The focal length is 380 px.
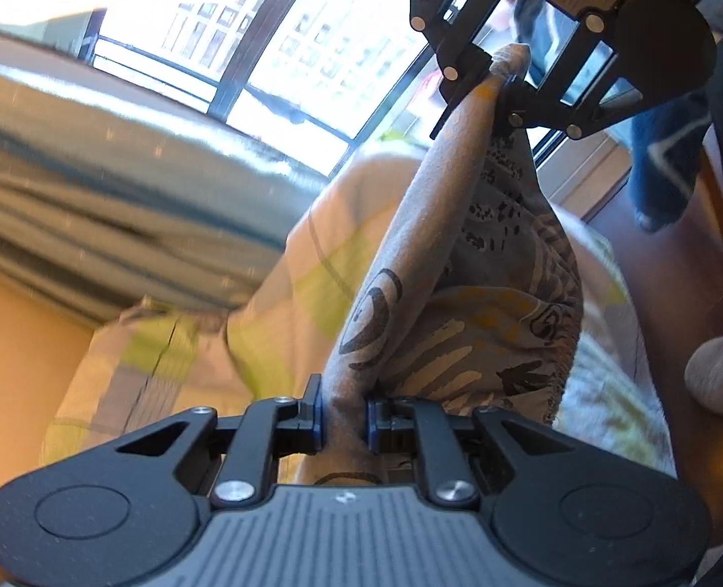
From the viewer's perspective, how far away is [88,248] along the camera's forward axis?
661 mm

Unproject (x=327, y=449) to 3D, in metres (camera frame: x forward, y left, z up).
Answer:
(0.100, 0.009, -0.044)

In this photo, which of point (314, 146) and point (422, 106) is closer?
point (422, 106)

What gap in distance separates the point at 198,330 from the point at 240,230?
24.5cm

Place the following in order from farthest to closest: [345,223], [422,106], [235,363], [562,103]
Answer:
[422,106]
[235,363]
[345,223]
[562,103]

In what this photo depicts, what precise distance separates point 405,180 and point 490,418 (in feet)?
1.393

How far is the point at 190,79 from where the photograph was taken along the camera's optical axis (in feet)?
6.409

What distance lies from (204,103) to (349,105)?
92.8 cm

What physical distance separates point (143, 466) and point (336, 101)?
2.384 m

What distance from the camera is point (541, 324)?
0.150 meters

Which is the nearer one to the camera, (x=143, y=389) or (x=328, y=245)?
(x=328, y=245)

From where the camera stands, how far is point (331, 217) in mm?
523

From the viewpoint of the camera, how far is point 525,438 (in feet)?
0.260

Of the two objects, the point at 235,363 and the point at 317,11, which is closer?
the point at 235,363

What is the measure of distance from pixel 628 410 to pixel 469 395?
0.933ft

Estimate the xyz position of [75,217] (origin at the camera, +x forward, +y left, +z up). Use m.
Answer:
(0.602, 0.588, 0.157)

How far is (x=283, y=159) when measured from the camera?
67.4cm

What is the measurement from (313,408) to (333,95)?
234.1cm

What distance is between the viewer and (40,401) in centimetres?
65.6

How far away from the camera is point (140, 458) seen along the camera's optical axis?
0.062 metres

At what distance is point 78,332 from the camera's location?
0.851 m

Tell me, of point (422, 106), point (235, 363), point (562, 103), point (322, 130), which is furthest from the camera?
point (322, 130)

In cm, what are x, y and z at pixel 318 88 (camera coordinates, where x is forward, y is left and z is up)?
(204.4, 24.8, 124.8)
